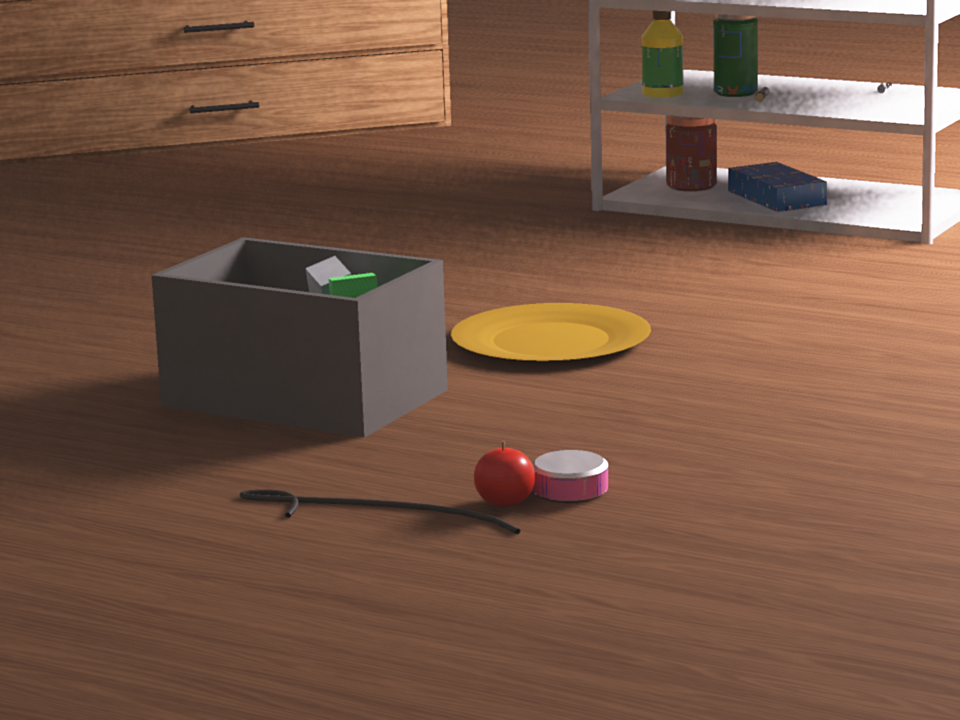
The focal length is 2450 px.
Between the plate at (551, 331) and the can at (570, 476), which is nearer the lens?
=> The can
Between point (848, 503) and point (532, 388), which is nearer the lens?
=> Point (848, 503)
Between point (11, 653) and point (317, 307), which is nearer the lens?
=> Point (11, 653)
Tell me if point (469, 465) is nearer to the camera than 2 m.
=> Nope
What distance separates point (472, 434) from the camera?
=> ~2.93 m
